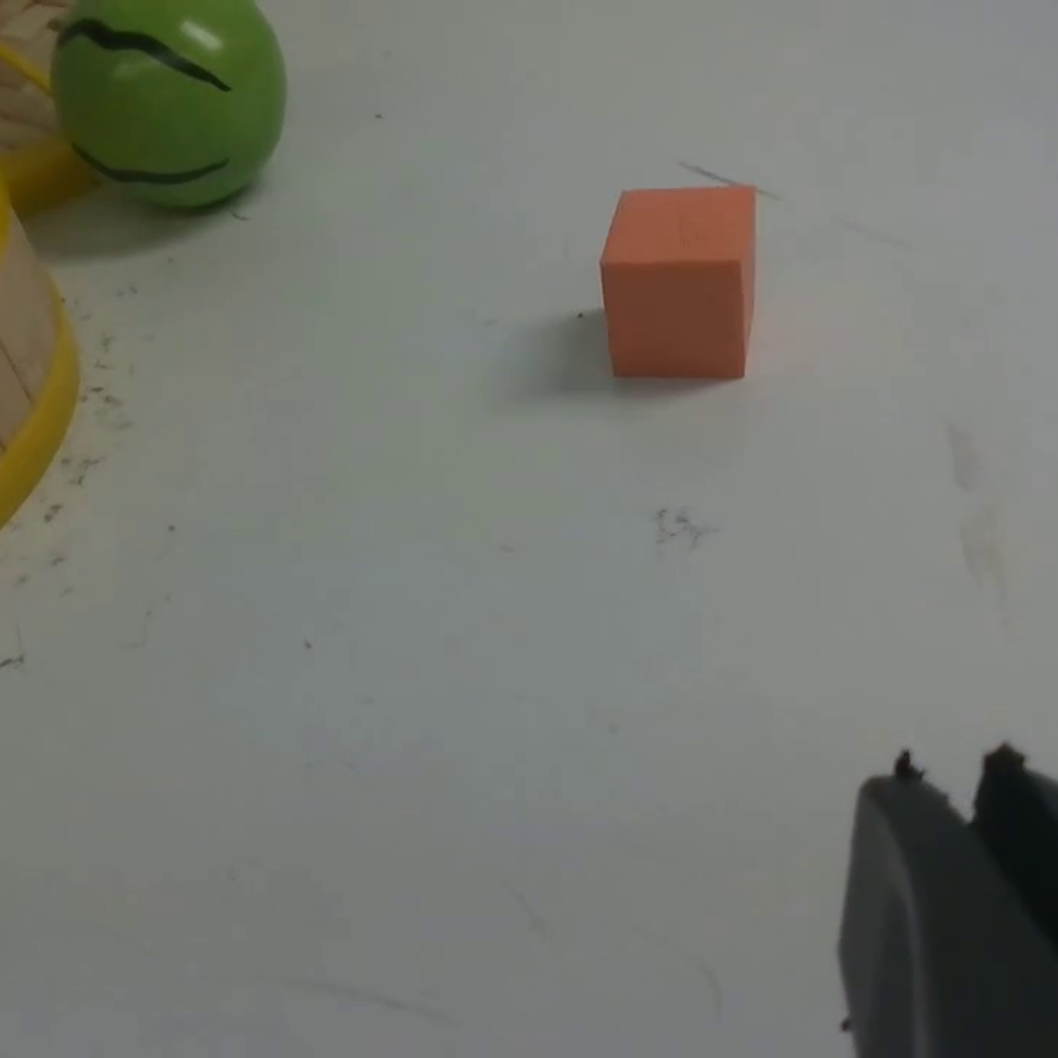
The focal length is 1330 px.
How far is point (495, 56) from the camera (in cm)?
49.1
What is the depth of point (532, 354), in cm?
36.0
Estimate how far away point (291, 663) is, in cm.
29.9
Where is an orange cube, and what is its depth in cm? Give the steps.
Pixel: (681, 244)
Edge pixels: (675, 376), (679, 188)
Size in pixels = √((679 - 675)² + (376 - 188)²) = 188 px
Physical size ≈ 4.7 cm
Depth = focal length · physical size / size in pixels = 1330 · 4.7 / 188 = 33.2 cm
